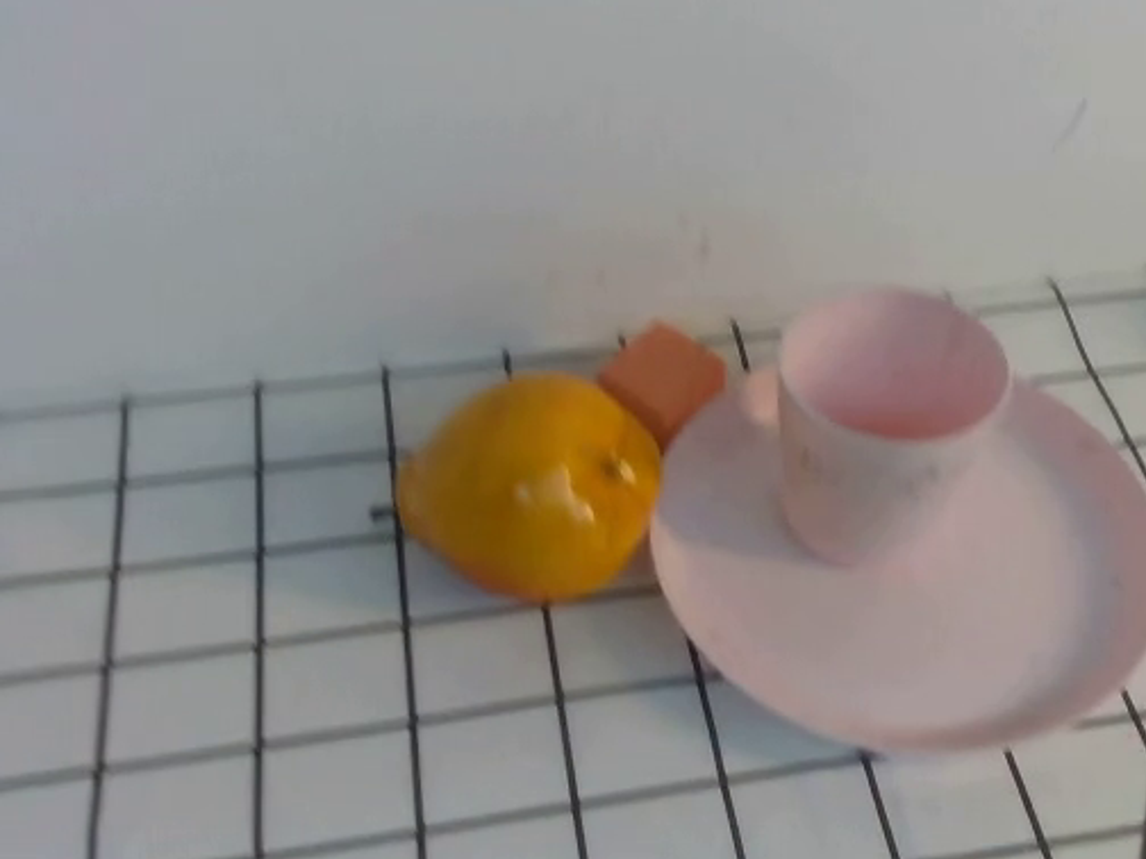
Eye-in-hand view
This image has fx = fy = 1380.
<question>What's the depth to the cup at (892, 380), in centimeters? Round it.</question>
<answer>51cm.</answer>
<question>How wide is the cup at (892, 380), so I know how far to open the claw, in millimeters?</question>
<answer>72mm.</answer>
